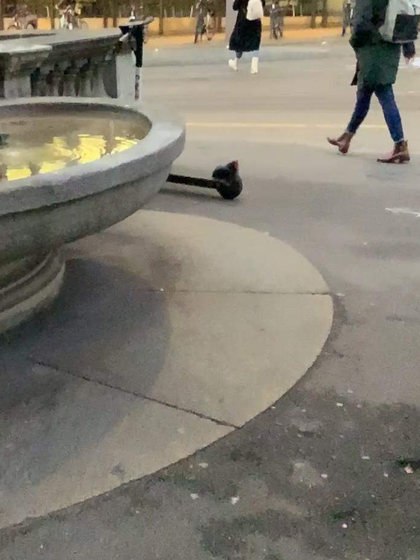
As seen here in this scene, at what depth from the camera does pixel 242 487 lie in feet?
9.59

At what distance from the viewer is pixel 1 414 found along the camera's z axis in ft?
11.0

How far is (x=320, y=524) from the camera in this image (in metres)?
2.73

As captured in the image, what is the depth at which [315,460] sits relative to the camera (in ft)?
10.2

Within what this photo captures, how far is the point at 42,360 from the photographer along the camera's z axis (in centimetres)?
382

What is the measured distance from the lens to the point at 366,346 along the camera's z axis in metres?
4.06

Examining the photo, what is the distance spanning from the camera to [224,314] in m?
4.35

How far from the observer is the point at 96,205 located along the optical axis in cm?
383
